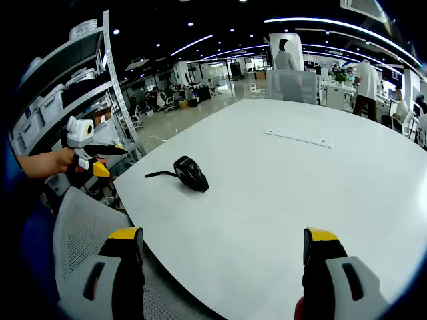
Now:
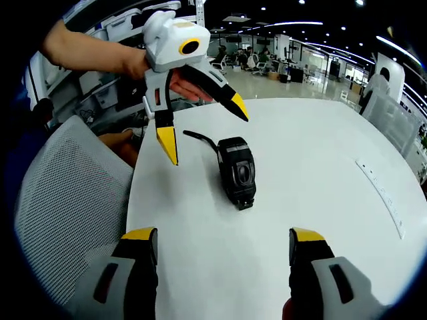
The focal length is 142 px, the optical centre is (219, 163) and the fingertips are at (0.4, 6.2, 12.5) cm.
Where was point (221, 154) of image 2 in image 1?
[179, 168]
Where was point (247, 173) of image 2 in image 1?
[196, 168]
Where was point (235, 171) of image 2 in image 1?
[189, 171]
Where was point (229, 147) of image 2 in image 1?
[180, 162]
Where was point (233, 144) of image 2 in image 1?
[182, 160]
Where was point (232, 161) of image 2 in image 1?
[186, 167]
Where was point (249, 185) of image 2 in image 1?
[200, 175]
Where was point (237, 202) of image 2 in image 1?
[200, 189]
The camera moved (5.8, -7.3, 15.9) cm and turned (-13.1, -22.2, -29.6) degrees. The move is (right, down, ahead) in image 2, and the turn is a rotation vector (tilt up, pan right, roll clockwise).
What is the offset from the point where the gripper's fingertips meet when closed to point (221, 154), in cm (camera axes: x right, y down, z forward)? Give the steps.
In image 1: (179, 168)
Lens distortion: small
Corrected for the turn = (179, 168) rotated by (13.1, 22.2, 29.6) degrees = (244, 130)
Parallax in y = 130 - 154 = -24 px
Pixels from centre = 130 - 163 = -33 px
Depth = (focal length * move down - pixels from centre * move ahead) / parallax = (142 * (-7.3) - (-33) * 15.9) / (-24) = (-1036.6 - (-524.7)) / (-24) = -511.9 / (-24) = 21.3 cm
Right of the camera = (x - centre x) * depth / focal length = (221 - 219) * 21.3 / 142 = 0.3 cm
Down from the camera = (y - centre y) * depth / focal length = (154 - 163) * 21.3 / 142 = -1.4 cm
Offset = (right, down, depth) - fingertips = (0.3, -1.4, 21.3) - (0.4, 6.2, 12.5) = (-0.1, -7.6, 8.8) cm
Between the fingers? no
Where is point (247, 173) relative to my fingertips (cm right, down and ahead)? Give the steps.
In image 1: (196, 168)
Lens distortion: small
Corrected for the turn = (196, 168) rotated by (13.1, 22.2, 29.6) degrees = (259, 138)
Parallax in y = 138 - 173 = -35 px
Pixels from centre = 138 - 163 = -25 px
Depth = (focal length * move down - pixels from centre * move ahead) / parallax = (142 * (-7.3) - (-25) * 15.9) / (-35) = (-1036.6 - (-397.5)) / (-35) = -639.1 / (-35) = 18.3 cm
Right of the camera = (x - centre x) * depth / focal length = (247 - 219) * 18.3 / 142 = 3.6 cm
Down from the camera = (y - centre y) * depth / focal length = (173 - 163) * 18.3 / 142 = 1.3 cm
Offset = (right, down, depth) - fingertips = (3.6, 1.3, 18.3) - (0.4, 6.2, 12.5) = (3.2, -4.9, 5.8) cm
Between the fingers? no
